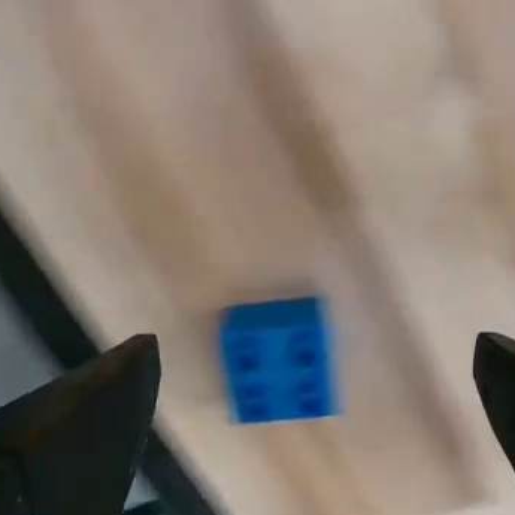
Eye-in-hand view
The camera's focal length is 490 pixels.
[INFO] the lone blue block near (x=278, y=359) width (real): 3 cm
